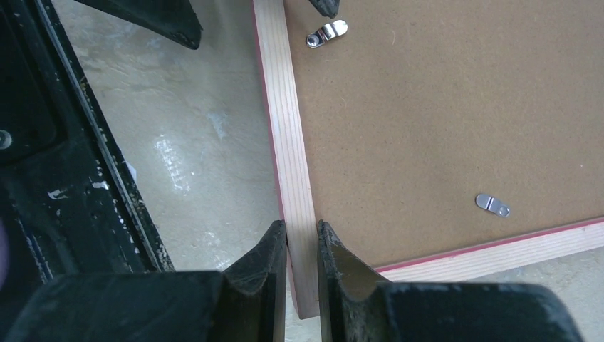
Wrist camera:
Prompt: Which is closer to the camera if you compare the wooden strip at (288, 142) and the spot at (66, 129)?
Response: I'd say the wooden strip at (288, 142).

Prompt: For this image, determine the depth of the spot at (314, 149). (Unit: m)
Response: About 0.194 m.

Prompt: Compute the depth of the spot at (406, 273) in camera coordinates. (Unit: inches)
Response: I'd say 7.3 in.

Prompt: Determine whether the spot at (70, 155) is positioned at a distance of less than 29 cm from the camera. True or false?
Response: True

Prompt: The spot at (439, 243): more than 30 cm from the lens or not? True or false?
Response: False

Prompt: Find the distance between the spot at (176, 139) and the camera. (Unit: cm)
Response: About 21.3 cm.

